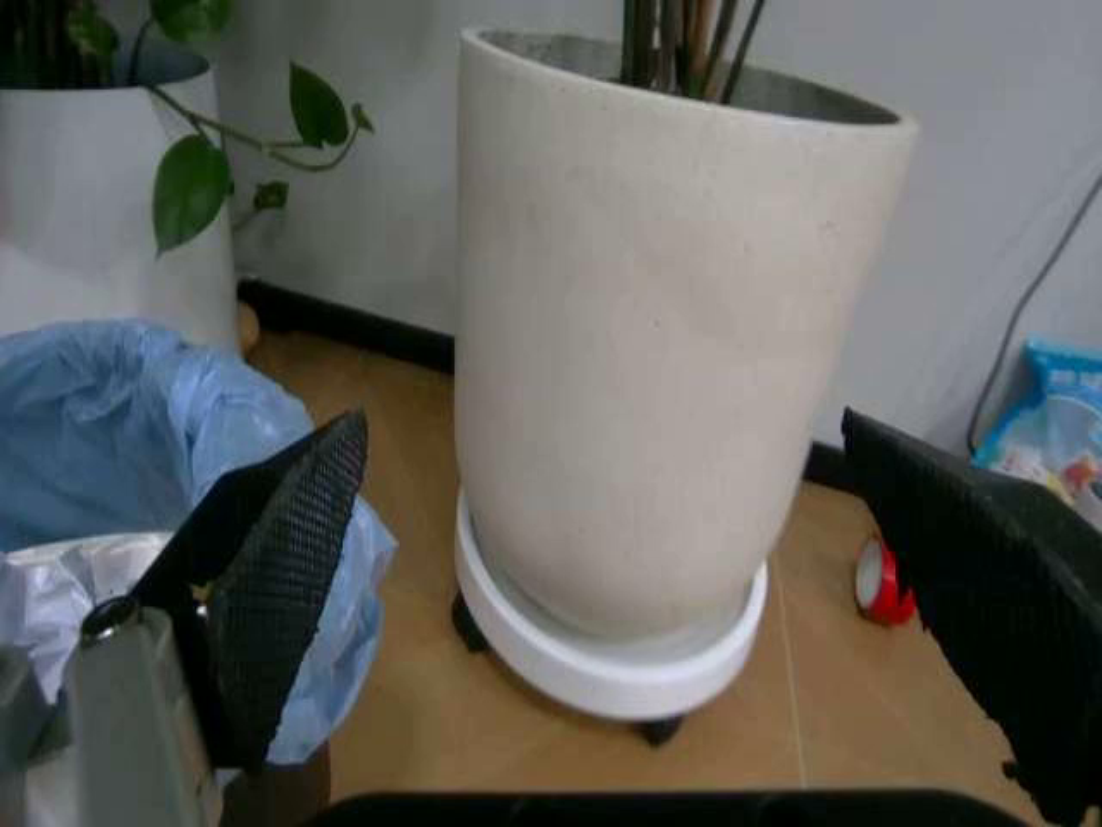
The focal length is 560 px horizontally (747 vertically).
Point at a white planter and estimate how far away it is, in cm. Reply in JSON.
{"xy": [667, 250], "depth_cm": 38.6}
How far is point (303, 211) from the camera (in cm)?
107.1
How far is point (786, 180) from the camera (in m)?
0.367
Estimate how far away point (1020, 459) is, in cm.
78.7
